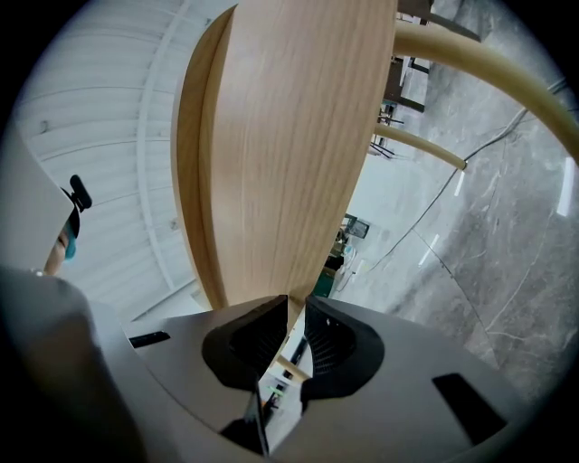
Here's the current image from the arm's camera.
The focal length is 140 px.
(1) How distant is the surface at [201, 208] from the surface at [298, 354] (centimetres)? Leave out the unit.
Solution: 242.0
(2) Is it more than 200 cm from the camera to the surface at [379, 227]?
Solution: no
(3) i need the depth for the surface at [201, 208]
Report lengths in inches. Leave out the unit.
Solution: 4.7
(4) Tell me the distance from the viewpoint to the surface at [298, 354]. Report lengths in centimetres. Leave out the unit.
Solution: 162.9
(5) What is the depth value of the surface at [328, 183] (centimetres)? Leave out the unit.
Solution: 6.7
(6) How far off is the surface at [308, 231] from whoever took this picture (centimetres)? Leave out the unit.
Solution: 8.3
